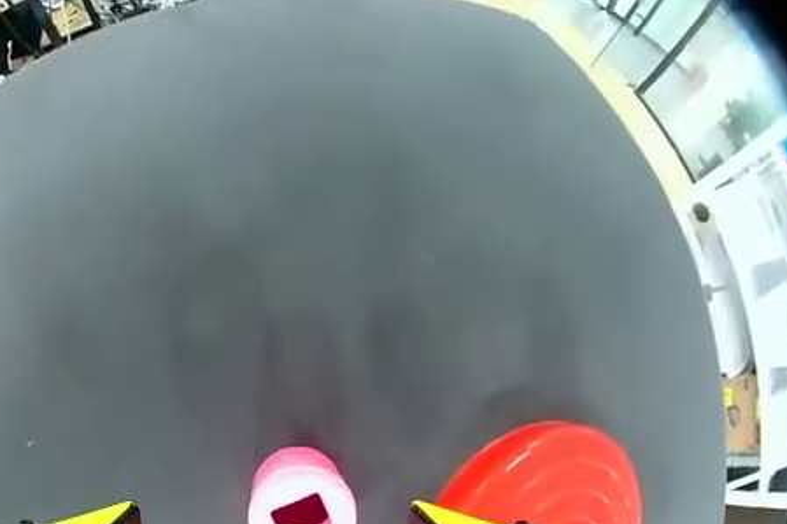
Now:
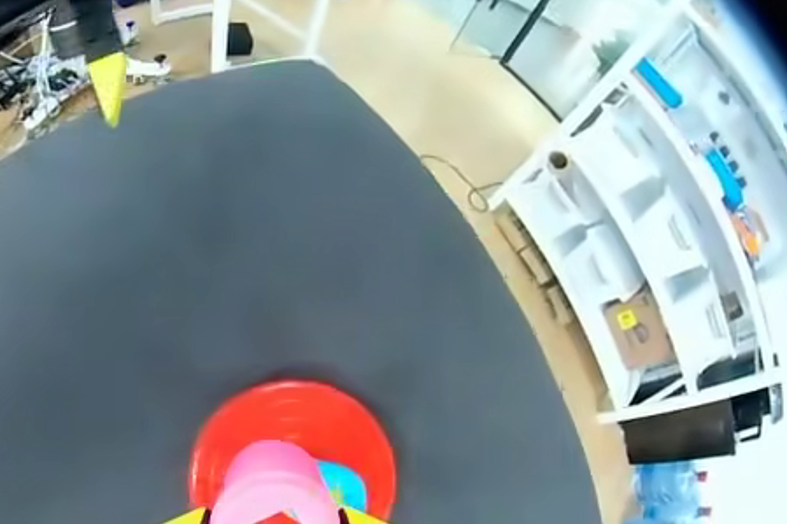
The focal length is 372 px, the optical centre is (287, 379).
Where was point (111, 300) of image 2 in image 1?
[319, 206]
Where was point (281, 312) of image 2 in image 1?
[574, 310]
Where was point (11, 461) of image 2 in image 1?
[63, 456]
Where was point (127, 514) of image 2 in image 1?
out of view
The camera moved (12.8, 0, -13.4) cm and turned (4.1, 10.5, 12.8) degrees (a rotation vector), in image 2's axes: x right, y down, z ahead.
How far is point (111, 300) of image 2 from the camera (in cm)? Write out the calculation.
Match in image 1: (319, 206)
Lens distortion: too large to triangulate
Depth by eye ≈ 31.1 cm
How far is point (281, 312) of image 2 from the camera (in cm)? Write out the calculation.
Match in image 1: (574, 310)
Lens distortion: too large to triangulate
Depth by eye ≈ 33.0 cm
